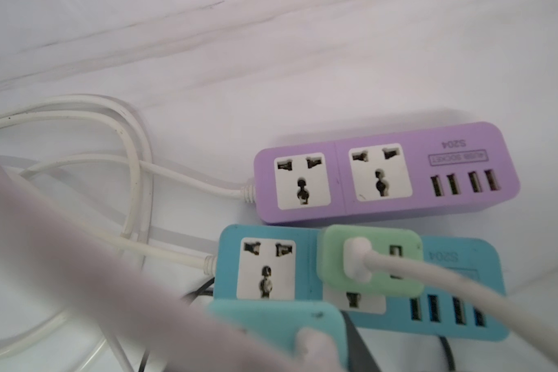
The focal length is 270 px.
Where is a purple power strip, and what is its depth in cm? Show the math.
Location: (440, 171)
Endpoints: (256, 194), (512, 162)
Size in pixels = √((512 − 256)² + (194 − 162)²) = 258 px
Actual size ≈ 15.6 cm
Depth = focal length × actual size / size in pixels = 270 × 15.6 / 258 = 16.3 cm
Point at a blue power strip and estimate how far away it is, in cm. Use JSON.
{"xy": [435, 313], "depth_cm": 15.0}
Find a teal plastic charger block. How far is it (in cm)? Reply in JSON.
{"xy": [272, 320], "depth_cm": 6.6}
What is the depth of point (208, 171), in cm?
21.9
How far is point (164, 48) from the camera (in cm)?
26.4
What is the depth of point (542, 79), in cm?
20.7
